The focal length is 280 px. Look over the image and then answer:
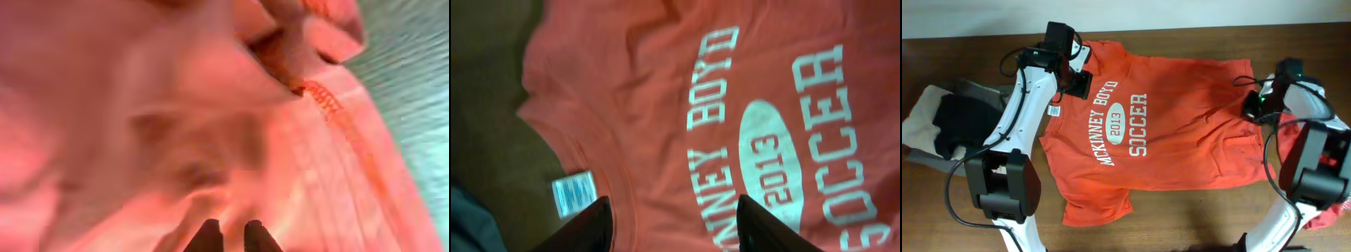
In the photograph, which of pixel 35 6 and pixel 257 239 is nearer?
pixel 257 239

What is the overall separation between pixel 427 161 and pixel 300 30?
6.3 centimetres

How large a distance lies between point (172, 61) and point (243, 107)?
32 millimetres

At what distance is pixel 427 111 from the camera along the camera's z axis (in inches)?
3.51

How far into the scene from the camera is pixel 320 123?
10.0 cm

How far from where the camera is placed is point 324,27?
8.9cm

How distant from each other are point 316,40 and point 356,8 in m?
0.014

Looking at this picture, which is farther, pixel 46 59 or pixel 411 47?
pixel 46 59

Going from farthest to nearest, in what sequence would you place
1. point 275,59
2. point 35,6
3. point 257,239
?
point 35,6
point 275,59
point 257,239

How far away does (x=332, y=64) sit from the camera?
0.304ft

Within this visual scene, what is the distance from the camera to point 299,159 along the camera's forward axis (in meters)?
0.106

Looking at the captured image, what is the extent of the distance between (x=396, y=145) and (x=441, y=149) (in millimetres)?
14

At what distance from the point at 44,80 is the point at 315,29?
117 millimetres

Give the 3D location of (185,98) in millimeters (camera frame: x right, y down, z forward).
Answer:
(-15, -11, 110)

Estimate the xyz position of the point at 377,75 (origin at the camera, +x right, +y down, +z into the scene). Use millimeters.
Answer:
(50, -17, 90)

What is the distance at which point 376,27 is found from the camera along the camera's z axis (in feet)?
0.282

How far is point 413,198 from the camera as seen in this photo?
0.099 meters

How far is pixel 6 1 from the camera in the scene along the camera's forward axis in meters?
0.120

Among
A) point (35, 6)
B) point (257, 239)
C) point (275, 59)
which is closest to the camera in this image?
point (257, 239)

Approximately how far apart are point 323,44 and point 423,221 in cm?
7.5

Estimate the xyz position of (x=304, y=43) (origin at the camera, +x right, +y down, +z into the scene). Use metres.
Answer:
(0.026, -0.027, 0.092)

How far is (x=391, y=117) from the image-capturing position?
0.305 ft

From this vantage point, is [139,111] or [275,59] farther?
[139,111]
